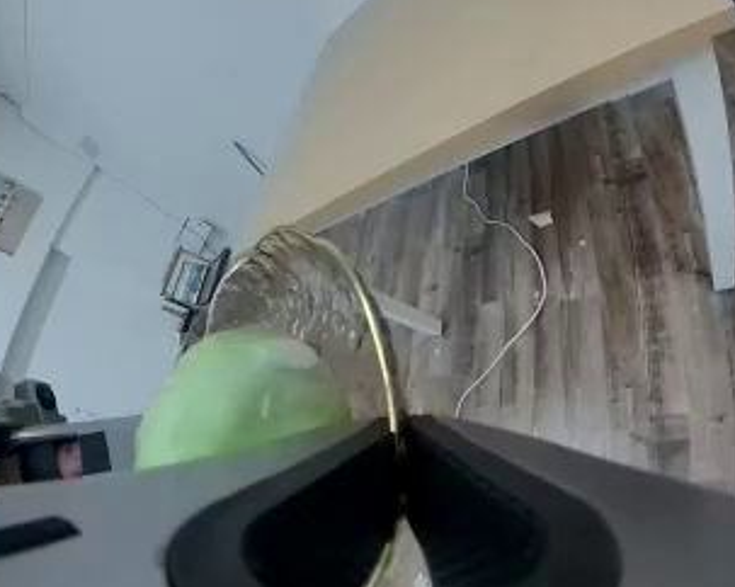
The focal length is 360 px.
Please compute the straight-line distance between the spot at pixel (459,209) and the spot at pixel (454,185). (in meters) 0.13 m
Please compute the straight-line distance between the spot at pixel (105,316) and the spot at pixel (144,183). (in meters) 0.93 m
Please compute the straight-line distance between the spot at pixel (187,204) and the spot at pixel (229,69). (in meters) 1.30 m
